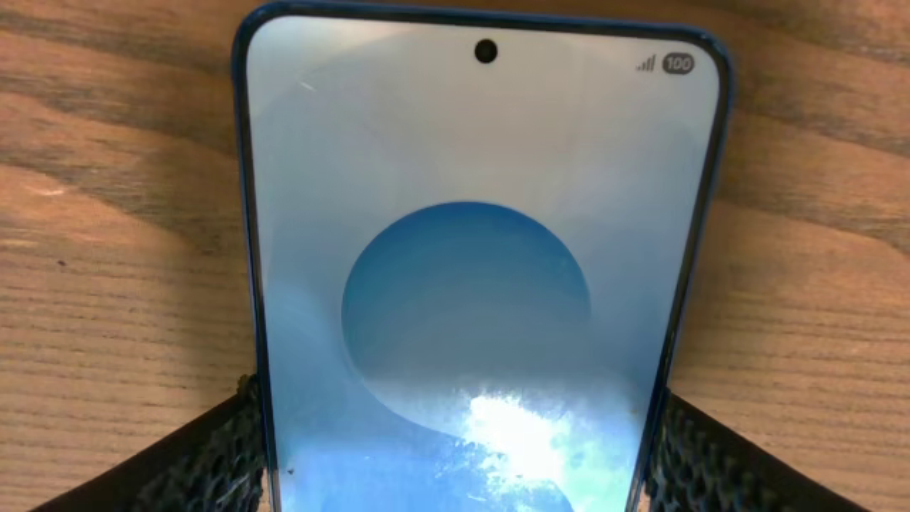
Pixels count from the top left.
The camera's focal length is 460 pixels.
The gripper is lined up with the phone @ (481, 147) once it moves 0.5 centimeters right and 5.5 centimeters up.
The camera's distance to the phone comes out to 7.4 centimeters.
